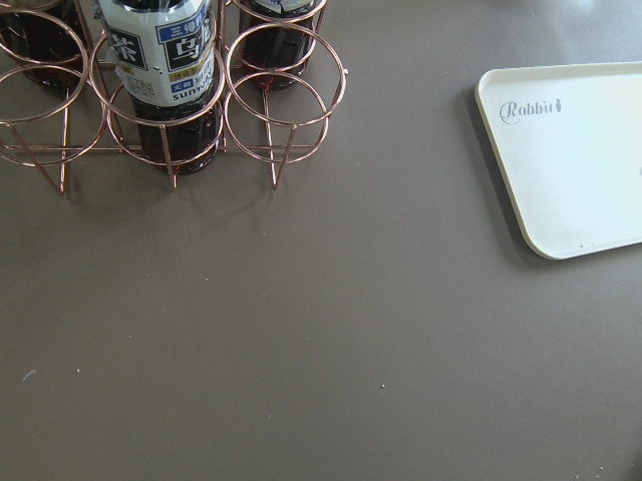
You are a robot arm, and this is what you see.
Pixel (480,370) sits 16.8 inches from the camera.
Pixel (103,402) sits 13.8 inches from the camera.
Pixel (170,466) sits 13.7 inches from the camera.
Pixel (166,419) sits 14.0 inches from the camera.
Pixel (363,129) sits 18.5 inches from the camera.
Pixel (71,434) sits 13.4 inches from the camera.
